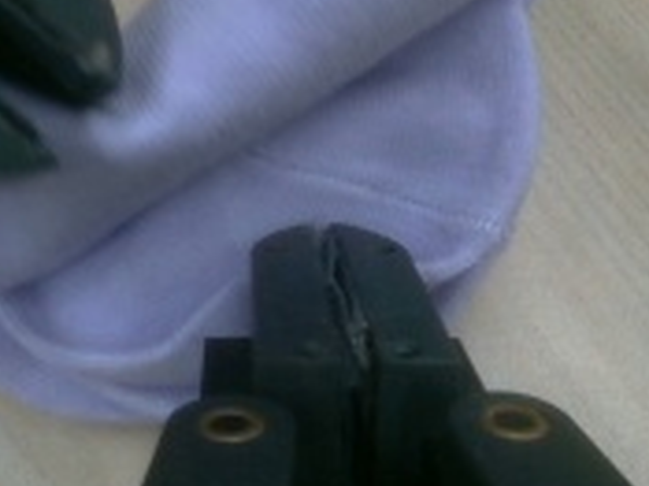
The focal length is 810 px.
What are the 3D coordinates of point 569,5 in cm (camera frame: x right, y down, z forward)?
(4.1, -4.1, 14.2)

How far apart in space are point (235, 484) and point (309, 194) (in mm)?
52

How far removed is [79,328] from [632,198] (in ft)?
0.280

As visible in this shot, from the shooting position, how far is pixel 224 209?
4.04 inches

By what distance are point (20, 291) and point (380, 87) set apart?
0.060m

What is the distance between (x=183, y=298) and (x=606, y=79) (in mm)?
80

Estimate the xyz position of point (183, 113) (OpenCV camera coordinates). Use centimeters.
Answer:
(-1.7, -1.6, 9.7)

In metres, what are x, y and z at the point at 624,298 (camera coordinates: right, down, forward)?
(0.044, 0.008, 0.124)

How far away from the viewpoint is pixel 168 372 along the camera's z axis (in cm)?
10.3

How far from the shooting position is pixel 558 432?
6.5 cm

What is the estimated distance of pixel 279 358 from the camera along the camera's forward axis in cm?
7.2

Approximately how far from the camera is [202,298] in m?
0.102

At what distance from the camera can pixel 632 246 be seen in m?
0.127

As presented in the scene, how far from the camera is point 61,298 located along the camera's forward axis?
10.9 centimetres

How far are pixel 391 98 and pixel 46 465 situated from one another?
0.073 meters

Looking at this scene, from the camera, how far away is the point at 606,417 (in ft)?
0.387

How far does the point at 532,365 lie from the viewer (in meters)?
0.121
